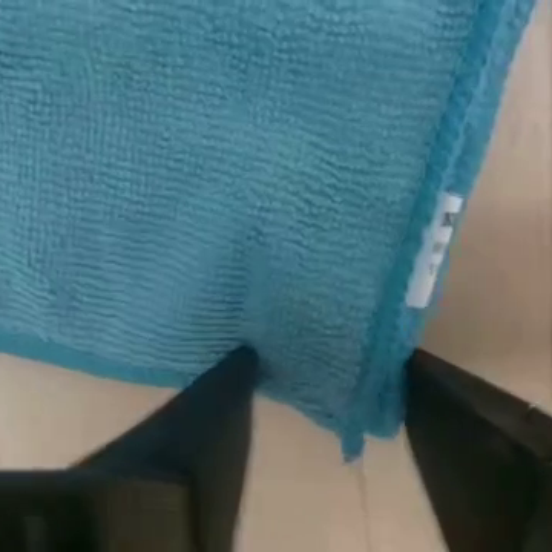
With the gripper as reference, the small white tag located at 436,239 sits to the right.
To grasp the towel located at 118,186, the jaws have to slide left.
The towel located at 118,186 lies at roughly 9.2 centimeters from the camera.
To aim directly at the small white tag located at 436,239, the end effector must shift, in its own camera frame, up.
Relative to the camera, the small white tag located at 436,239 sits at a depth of 8.7 centimeters.
